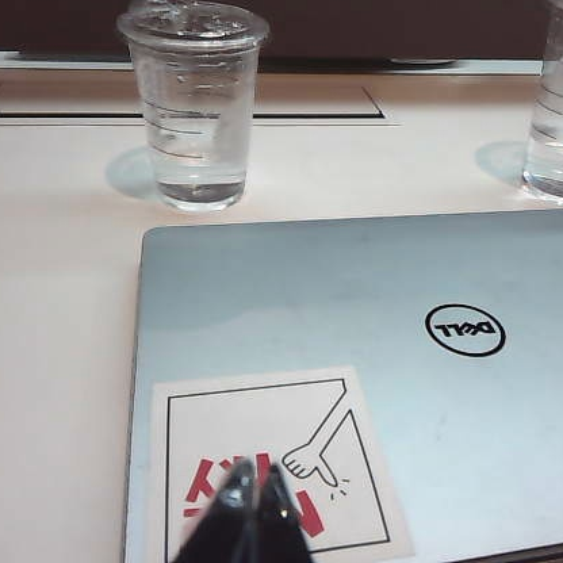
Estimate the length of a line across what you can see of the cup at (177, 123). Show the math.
Physical size ≈ 13.5 cm
Endpoints: (166, 200), (197, 1)
Size in the image = √((197 − 166)² + (200 − 1)²) = 201 px
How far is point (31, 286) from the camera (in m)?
0.349
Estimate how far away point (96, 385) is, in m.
0.291
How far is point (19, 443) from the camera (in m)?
0.260
